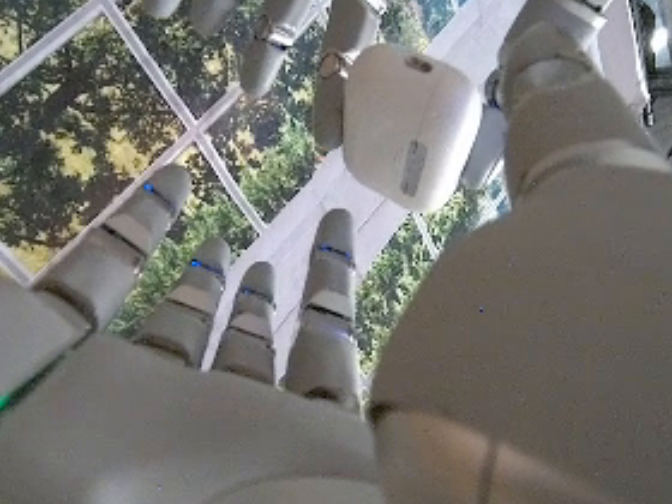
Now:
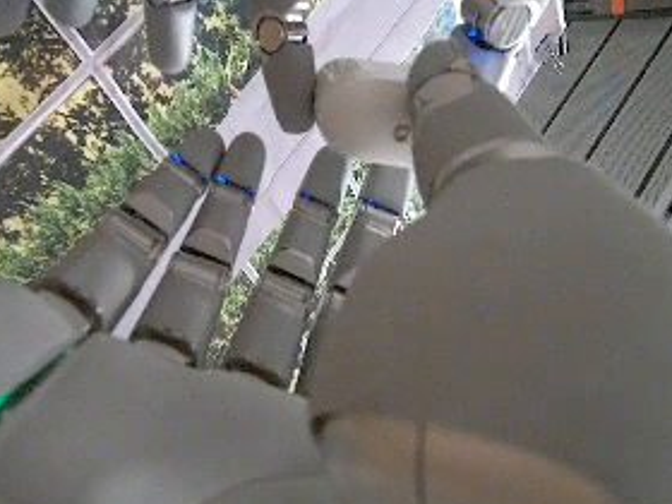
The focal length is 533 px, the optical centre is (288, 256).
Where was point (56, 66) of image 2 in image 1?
[165, 133]
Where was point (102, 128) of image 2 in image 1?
[200, 188]
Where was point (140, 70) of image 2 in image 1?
[236, 138]
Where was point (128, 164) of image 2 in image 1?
[221, 221]
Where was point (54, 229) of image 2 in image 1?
[153, 278]
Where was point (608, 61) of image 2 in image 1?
out of view
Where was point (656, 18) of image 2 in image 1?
out of view
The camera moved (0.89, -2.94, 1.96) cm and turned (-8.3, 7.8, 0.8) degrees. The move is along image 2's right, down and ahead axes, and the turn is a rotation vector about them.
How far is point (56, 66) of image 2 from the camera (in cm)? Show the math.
Same point in image 1: (165, 133)
Lens distortion: small, but non-square pixels can throw off triangulation
Estimated depth ≈ 44.6 cm
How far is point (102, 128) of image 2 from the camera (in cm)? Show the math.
Same point in image 1: (200, 188)
Lens distortion: small, but non-square pixels can throw off triangulation
Estimated depth ≈ 48.5 cm
